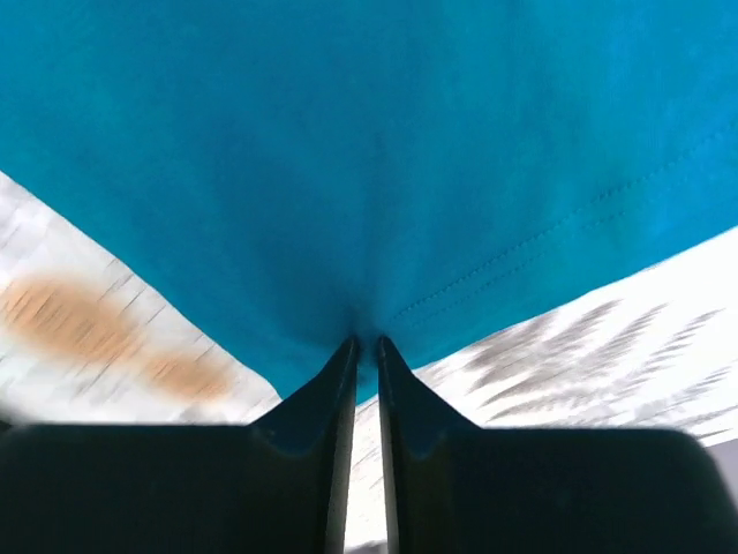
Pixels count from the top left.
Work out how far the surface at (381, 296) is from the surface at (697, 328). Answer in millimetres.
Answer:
112 mm
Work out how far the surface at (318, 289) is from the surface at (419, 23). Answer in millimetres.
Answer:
77 mm
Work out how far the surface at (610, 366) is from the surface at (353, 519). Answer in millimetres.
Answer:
174 mm
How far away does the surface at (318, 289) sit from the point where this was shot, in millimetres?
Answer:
140 mm
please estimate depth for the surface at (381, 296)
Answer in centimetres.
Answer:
14.2 cm
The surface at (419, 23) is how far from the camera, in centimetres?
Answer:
9.7 cm
